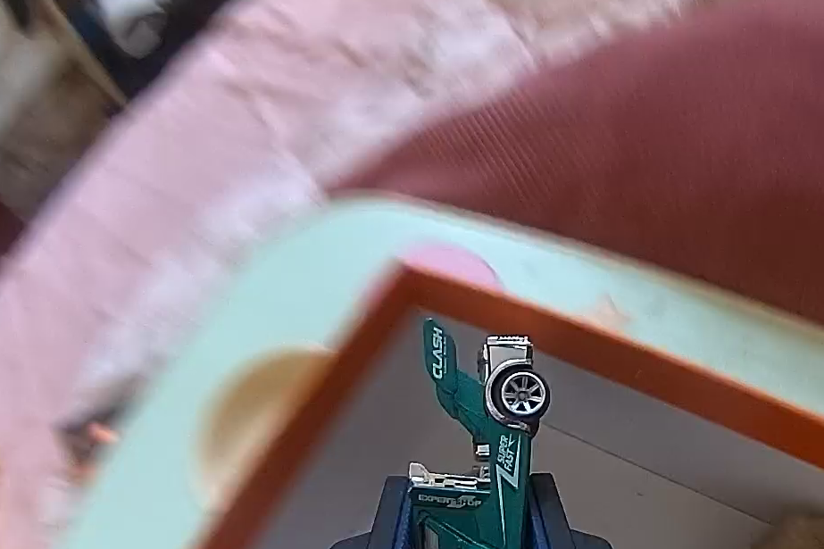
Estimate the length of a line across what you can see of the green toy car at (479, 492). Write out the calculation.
Real size ~ 2.3 cm
Opposite edges: (409, 487), (527, 496)
Apparent size = sqrt((527 - 409)**2 + (496 - 487)**2) = 118 px
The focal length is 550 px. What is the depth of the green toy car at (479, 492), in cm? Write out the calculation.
Distance from the camera = focal length * real size / apparent size = 550 * 2.3 / 118 = 10.7 cm
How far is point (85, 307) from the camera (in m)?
0.53
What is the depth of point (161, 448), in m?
0.21
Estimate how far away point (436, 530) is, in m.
0.10
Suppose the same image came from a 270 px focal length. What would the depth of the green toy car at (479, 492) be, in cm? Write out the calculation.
Distance from the camera = focal length * real size / apparent size = 270 * 2.3 / 118 = 5.3 cm
